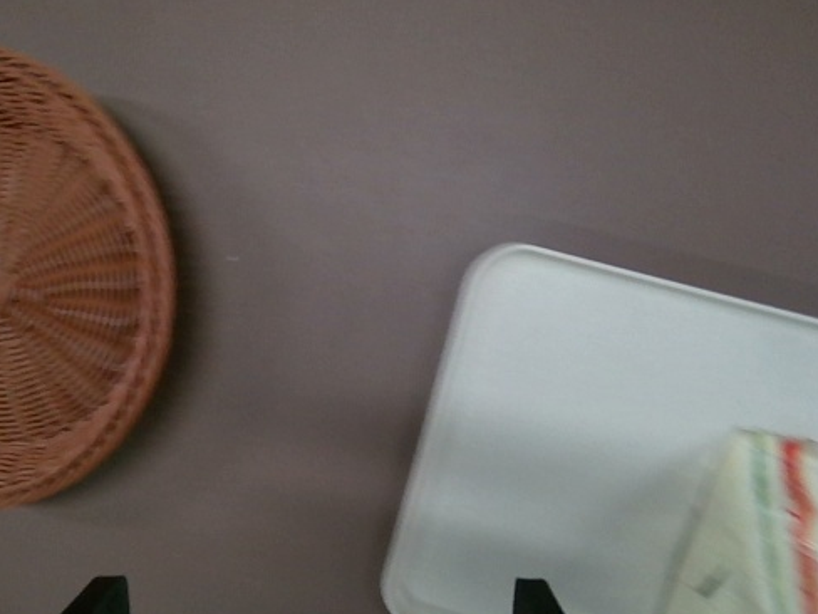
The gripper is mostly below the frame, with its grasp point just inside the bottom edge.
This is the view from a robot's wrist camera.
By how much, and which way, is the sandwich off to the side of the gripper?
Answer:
Right by 25.2 cm.
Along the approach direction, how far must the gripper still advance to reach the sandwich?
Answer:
About 22.4 cm.
